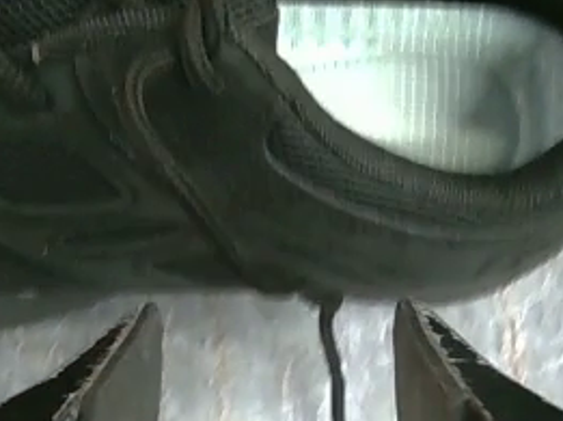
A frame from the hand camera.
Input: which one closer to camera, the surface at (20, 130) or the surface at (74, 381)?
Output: The nearer one is the surface at (74, 381).
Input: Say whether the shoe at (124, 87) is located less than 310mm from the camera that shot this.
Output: Yes
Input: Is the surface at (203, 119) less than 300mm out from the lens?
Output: Yes
